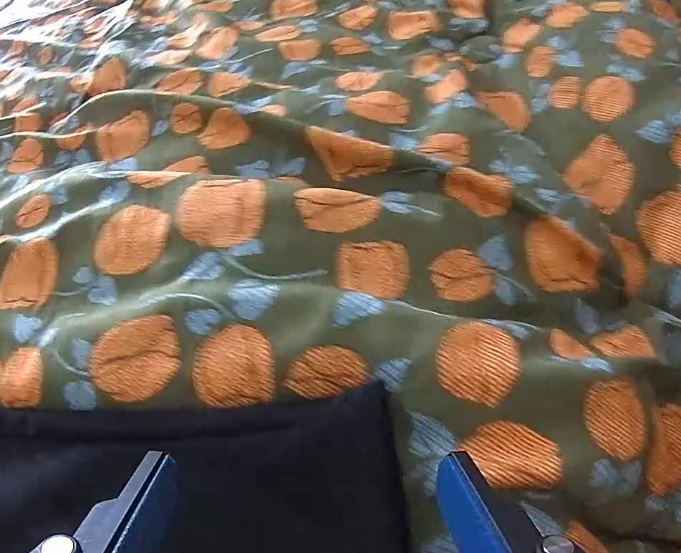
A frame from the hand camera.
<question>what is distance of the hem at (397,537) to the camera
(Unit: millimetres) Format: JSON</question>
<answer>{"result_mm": 144}</answer>
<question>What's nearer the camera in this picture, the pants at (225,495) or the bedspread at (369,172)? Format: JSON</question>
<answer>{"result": "pants"}</answer>
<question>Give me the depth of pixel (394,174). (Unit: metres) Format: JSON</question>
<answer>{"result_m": 0.249}</answer>
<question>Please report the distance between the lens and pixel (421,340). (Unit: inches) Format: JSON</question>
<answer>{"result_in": 7.3}</answer>
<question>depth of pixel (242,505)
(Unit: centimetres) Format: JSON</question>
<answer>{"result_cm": 15.3}</answer>
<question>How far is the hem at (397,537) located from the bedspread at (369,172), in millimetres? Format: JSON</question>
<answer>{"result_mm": 189}</answer>
